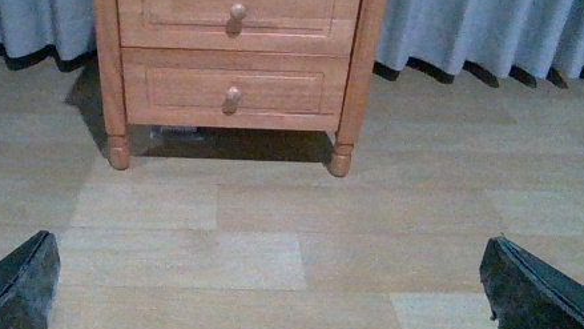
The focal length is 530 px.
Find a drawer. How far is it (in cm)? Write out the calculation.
Position in the image: (184, 3)
Endpoints: (118, 0), (356, 10)
Size in pixels = √((356 − 118)² + (10 − 0)²) = 238 px
True size ≈ 36.4 cm
Depth = focal length × true size ÷ size in pixels = 530 × 36.4 ÷ 238 = 81.1 cm
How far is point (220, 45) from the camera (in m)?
0.849
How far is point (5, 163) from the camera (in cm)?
100.5
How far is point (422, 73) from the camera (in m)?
1.408
